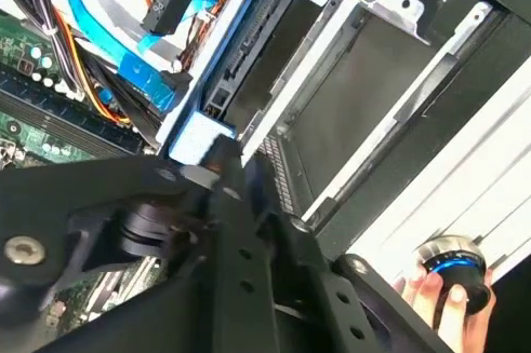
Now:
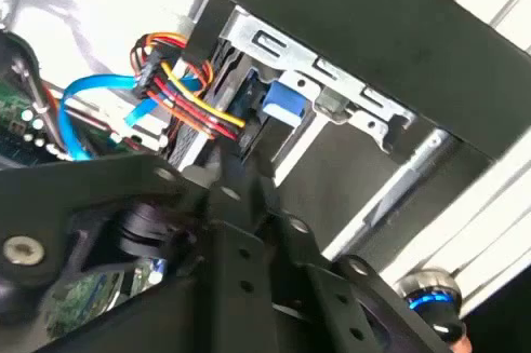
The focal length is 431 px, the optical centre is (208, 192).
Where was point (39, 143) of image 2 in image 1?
[48, 82]
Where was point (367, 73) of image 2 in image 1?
out of view
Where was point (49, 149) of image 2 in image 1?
[57, 89]
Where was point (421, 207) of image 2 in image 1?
[459, 97]
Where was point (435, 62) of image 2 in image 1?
out of view
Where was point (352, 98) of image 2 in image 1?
out of view
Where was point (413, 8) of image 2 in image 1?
out of view
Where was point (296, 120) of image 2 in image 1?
out of view
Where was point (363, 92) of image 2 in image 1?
out of view
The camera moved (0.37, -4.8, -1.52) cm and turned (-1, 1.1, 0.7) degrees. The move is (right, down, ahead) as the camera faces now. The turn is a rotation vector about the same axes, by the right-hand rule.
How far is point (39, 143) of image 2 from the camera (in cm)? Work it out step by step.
Same point in image 1: (48, 82)
Lens distortion: small
Corrected for the turn = (48, 82) rotated by (1, -1.1, -0.7) degrees = (36, 75)
Parallax in y = 75 - 143 = -68 px
Pixels from centre = 75 - 192 = -117 px
Depth = (focal length * move down - pixels from centre * move ahead) / parallax = (431 * (-4.8) - (-117) * (-1.52)) / (-68) = (-2068.8 - 177.84) / (-68) = -2246.64 / (-68) = 33.0 cm
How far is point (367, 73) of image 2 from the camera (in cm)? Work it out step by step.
Same point in image 1: out of view, so can't triangulate
Depth by eye ~ 15.3 cm
